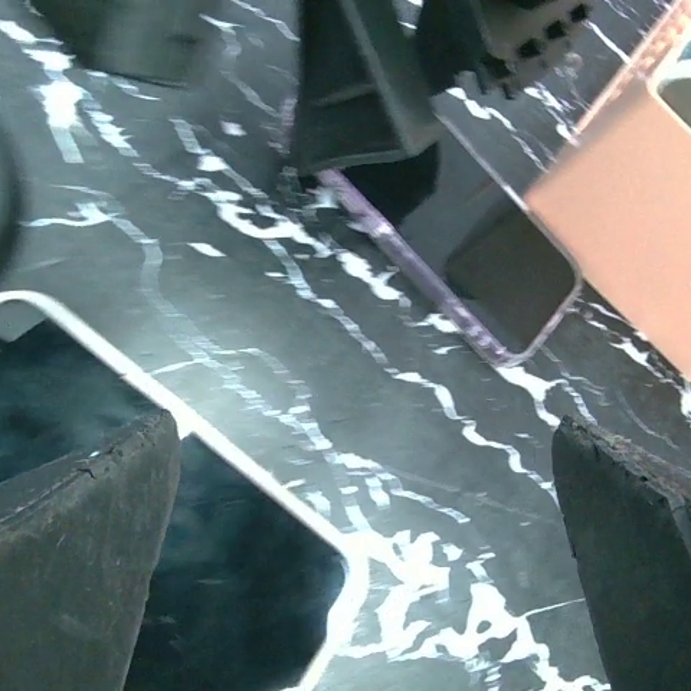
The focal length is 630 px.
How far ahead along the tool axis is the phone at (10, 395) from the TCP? Approx. 2.5 centimetres.
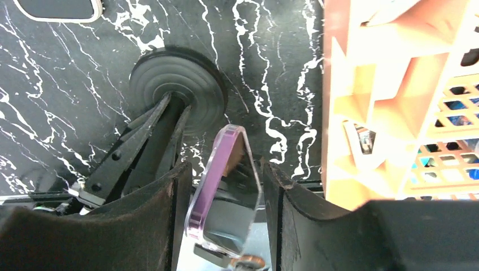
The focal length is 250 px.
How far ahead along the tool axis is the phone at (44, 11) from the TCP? Approx. 16.2 centimetres.
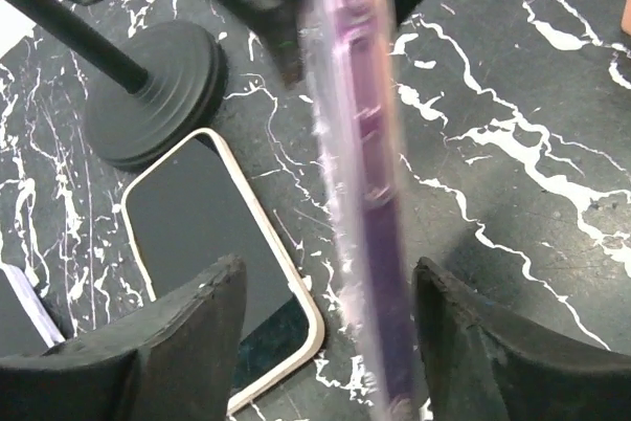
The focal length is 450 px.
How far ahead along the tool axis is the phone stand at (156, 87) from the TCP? Approx. 16.5 centimetres.
